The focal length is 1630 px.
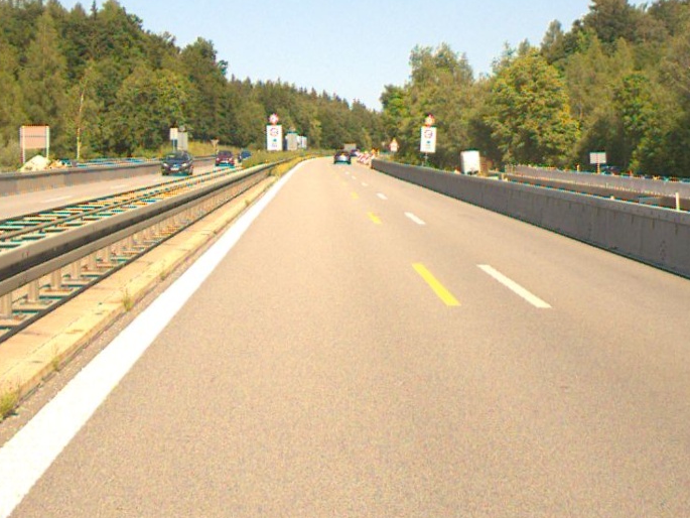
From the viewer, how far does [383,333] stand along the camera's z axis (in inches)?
525

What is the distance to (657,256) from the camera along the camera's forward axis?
23.0 meters

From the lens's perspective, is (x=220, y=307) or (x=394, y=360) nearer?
(x=394, y=360)

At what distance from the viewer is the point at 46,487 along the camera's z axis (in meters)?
7.21

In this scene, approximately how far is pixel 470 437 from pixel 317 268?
466 inches

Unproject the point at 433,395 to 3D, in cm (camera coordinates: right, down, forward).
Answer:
(54, 79, 1000)

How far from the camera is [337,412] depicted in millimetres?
9383

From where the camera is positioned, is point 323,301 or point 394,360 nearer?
point 394,360

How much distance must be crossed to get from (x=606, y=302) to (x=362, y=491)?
9618mm

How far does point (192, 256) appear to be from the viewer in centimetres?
2225

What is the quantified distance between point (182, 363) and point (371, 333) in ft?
8.02

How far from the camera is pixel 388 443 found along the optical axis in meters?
8.45

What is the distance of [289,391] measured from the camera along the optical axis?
1014 centimetres

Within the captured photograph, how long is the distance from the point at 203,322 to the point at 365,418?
4972 mm

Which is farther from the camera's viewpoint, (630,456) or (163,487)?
(630,456)

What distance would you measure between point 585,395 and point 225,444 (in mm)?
2759

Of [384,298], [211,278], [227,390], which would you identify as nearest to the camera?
[227,390]

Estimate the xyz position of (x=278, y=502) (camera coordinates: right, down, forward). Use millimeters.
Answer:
(-282, 988, 7031)

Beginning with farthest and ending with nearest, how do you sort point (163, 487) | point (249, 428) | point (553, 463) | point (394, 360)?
point (394, 360) → point (249, 428) → point (553, 463) → point (163, 487)

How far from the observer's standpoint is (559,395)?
33.3 ft

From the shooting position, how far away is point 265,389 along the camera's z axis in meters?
10.1

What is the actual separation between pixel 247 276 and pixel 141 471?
11162 mm

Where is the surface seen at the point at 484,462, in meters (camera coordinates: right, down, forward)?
(0.68, 0.94, 8.06)
